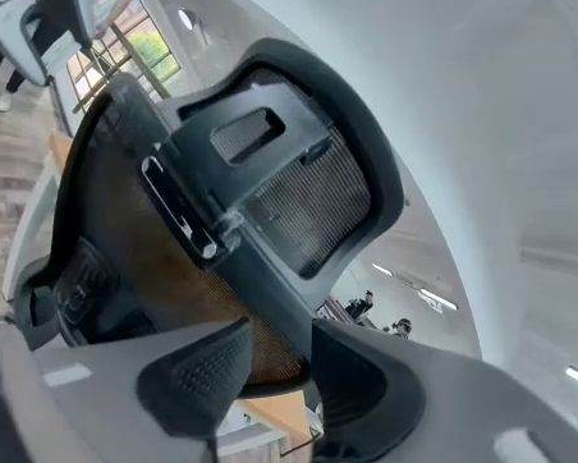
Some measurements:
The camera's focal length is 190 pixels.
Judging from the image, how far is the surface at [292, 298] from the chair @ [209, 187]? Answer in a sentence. It's about 0.127 m.
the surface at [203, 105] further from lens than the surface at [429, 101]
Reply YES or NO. NO
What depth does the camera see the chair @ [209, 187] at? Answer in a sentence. It's 0.119 m away.
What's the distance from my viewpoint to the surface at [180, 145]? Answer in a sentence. It's roughly 0.114 m from the lens.
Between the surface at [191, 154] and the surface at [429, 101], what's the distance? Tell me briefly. Best guess: 2.114 m.
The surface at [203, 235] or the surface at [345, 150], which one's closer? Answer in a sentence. Pretty sure it's the surface at [203, 235].
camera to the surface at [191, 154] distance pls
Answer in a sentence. The depth is 0.116 m.
